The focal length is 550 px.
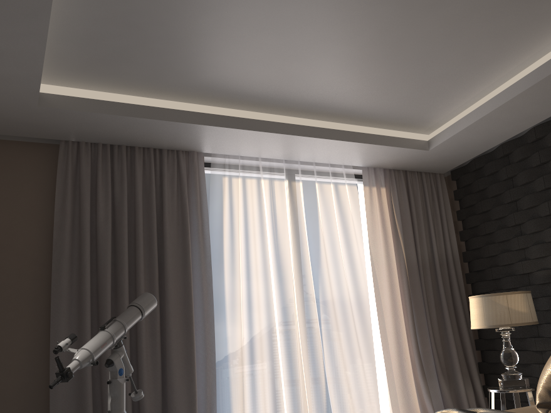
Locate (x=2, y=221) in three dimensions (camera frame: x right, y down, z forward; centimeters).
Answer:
(-174, 9, 375)

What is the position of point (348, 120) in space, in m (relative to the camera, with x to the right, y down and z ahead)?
(0.58, -0.68, 4.31)

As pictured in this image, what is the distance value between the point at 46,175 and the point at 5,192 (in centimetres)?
27

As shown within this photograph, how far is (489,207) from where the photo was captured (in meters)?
4.67

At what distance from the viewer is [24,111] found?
11.3ft

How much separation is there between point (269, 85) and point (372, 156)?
1.40 m

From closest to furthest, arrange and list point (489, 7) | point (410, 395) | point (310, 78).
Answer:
point (489, 7) → point (310, 78) → point (410, 395)

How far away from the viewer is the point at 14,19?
98.0 inches

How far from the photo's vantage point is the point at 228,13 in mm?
2803

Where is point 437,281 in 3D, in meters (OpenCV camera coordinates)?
(1.49, 0.69, 4.95)

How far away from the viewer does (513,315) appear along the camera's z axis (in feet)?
11.7

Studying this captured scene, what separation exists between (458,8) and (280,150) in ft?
6.30

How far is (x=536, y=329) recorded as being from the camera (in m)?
4.16

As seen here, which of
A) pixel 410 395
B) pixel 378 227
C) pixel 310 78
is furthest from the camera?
pixel 378 227

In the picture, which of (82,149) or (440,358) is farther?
(440,358)

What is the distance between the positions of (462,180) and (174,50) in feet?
10.0

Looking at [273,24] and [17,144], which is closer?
[273,24]

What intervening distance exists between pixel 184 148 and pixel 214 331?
1.36 meters

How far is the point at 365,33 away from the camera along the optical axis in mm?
3032

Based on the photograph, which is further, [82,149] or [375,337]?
[375,337]

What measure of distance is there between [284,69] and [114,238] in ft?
5.42

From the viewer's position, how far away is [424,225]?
202 inches

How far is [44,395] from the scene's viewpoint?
142 inches
